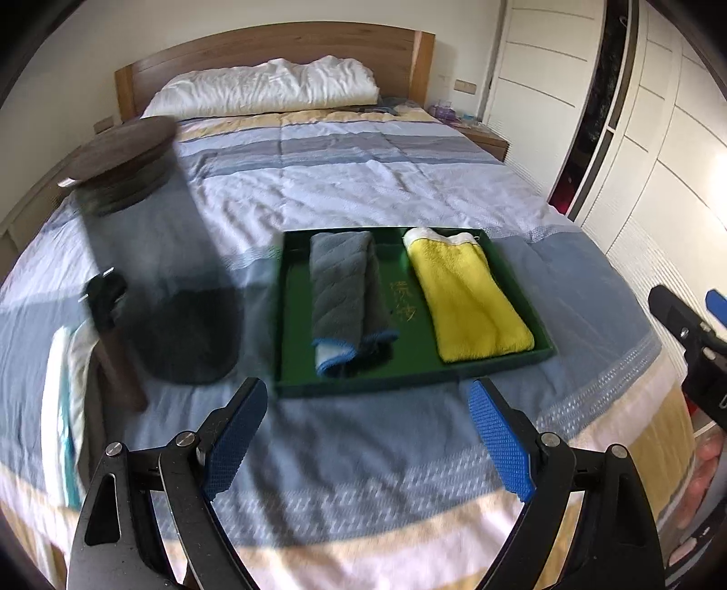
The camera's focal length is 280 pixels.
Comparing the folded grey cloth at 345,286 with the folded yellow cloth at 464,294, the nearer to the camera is the folded grey cloth.
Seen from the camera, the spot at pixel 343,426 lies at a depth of 0.21 m.
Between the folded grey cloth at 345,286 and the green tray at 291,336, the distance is 0.07 m.
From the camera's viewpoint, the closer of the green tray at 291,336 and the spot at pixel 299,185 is the green tray at 291,336.
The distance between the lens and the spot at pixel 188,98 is 0.67 m.
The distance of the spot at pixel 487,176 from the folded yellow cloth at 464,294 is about 0.47 m.
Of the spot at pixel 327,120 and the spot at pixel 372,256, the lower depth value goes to the spot at pixel 372,256.
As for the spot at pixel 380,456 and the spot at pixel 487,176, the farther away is the spot at pixel 487,176.
